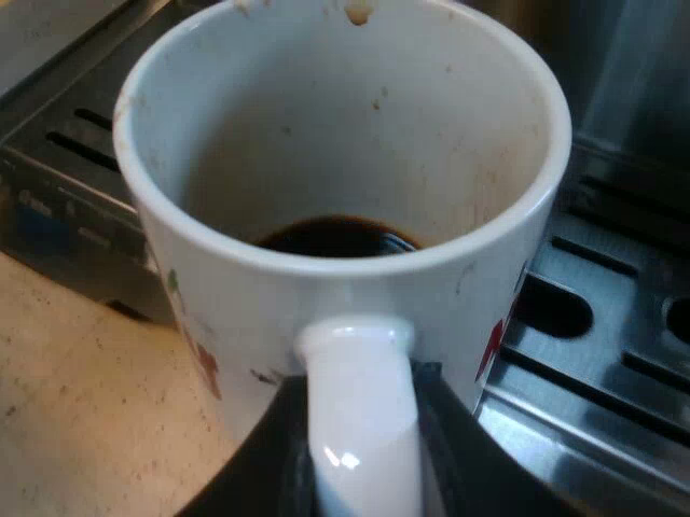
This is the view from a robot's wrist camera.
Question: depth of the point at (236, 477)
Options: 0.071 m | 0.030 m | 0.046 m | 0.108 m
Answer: 0.071 m

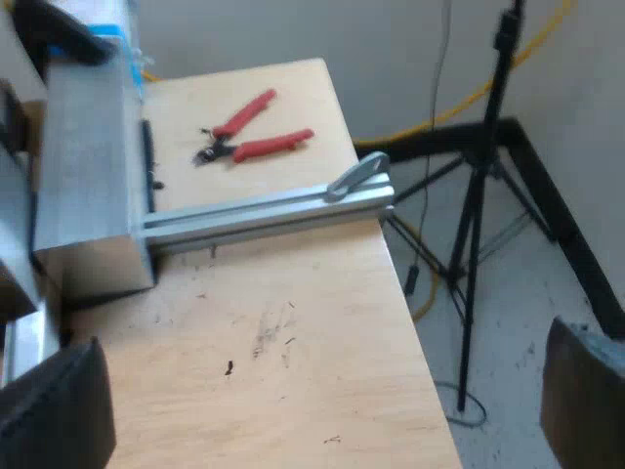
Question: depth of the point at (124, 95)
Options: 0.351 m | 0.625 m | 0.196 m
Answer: 0.625 m

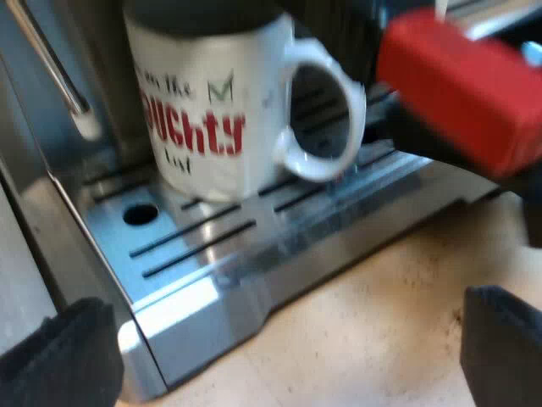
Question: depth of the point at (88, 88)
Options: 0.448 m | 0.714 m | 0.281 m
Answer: 0.281 m

